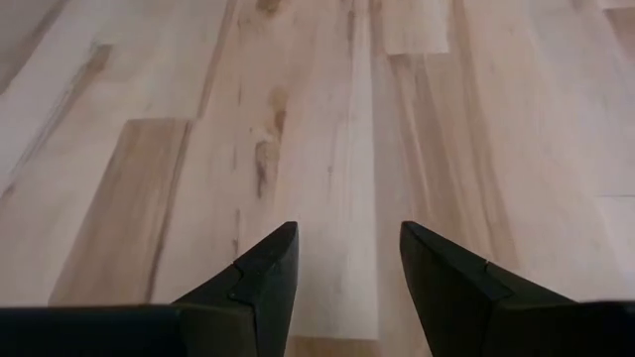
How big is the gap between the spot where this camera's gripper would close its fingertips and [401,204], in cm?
3.8

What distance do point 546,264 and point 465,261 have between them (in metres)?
0.069

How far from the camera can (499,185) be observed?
138 millimetres

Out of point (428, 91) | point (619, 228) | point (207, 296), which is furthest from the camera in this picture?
point (428, 91)

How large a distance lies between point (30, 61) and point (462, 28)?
27.3cm

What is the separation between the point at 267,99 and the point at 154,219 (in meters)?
0.082

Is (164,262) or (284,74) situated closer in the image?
(164,262)

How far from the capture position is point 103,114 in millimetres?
179

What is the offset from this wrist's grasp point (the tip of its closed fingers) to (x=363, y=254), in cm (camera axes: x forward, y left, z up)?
(2.0, -0.6, -1.2)

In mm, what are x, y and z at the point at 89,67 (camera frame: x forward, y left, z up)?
(199, 145, 69)

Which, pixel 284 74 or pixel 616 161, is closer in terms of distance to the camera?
pixel 616 161

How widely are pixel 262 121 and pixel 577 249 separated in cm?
14.7

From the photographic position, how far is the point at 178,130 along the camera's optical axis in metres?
0.169

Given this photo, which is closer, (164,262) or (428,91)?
(164,262)

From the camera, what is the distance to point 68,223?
0.148m

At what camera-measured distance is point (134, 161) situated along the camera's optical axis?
0.162 m

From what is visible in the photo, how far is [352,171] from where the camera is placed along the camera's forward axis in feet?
0.485

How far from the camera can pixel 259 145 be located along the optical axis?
15.9cm

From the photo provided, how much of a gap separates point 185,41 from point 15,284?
0.155 metres

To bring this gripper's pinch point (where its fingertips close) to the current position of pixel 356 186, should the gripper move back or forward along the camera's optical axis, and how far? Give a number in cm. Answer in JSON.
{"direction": "forward", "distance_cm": 3.5}

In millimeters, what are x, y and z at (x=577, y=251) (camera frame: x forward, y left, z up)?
(122, -98, -28)

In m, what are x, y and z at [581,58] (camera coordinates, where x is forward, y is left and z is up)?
(0.168, -0.137, 0.064)

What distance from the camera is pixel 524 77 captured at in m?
0.165

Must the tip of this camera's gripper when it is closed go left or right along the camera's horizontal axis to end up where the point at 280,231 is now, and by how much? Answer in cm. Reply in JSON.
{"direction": "left", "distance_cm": 2.3}

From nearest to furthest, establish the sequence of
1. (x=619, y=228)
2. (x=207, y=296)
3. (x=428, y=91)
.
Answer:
(x=207, y=296)
(x=619, y=228)
(x=428, y=91)

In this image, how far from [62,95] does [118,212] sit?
9.8 cm

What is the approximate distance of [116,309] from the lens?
0.036 meters
